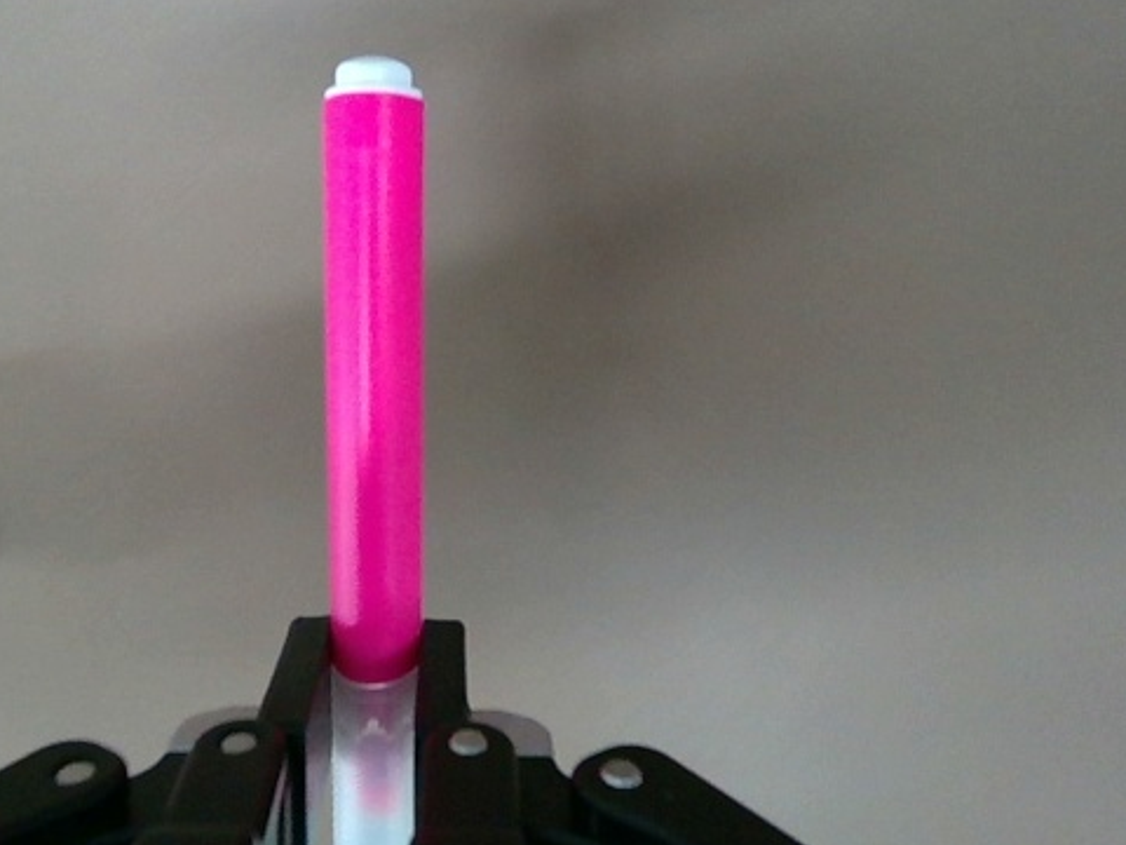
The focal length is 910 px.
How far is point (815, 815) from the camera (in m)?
0.397
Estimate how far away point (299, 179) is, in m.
0.276
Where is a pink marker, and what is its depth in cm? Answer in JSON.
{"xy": [374, 106], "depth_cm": 13.3}
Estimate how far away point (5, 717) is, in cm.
40.7
